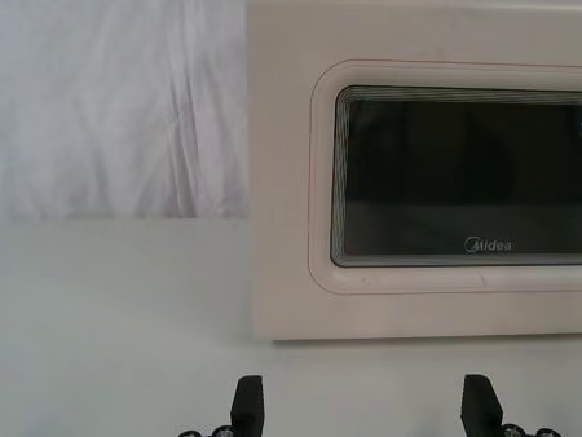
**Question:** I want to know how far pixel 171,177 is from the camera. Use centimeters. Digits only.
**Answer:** 69.1

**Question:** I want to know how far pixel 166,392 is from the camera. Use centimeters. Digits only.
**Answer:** 36.6

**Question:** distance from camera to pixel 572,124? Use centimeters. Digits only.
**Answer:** 32.3

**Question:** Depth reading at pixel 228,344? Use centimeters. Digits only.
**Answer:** 41.2

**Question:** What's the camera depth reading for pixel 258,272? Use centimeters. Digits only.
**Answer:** 35.7

